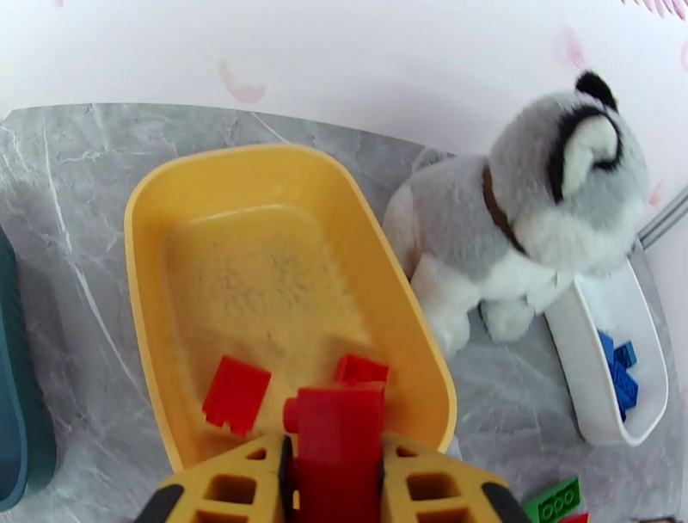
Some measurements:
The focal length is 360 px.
### how far the red brick at pixel x=340, y=429 from the yellow tub at pixel x=138, y=259
Round it. Say it as you would aloud.
seventeen centimetres

### Which has more distance from the camera: the plush husky at pixel x=525, y=224 or the red brick at pixel x=340, y=429?
the plush husky

### Please report the distance between the lens and the yellow tub at pixel x=138, y=259. Round it. Say it as you would aloud.
nineteen centimetres

### what is distance of the white tub at pixel x=593, y=369 to the camera
Round it. Say it as you would aloud.
twenty-five centimetres

### Which is closer to where the photo was taken from, the spot at x=563, y=240 or the spot at x=163, y=274?
the spot at x=563, y=240

